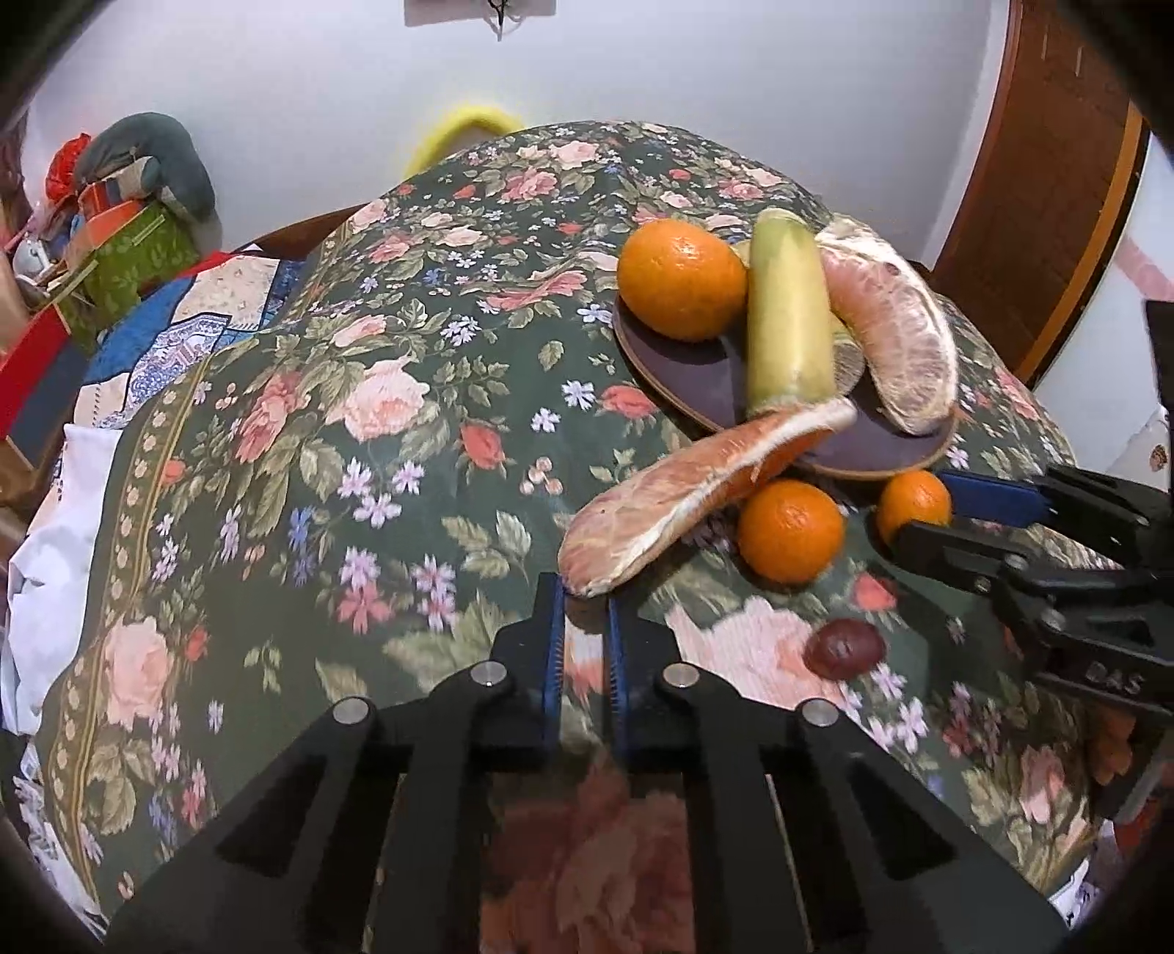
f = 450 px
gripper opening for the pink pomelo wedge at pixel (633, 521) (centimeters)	1.9
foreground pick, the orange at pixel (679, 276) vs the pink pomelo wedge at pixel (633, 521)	pink pomelo wedge
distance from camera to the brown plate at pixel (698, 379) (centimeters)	19.9
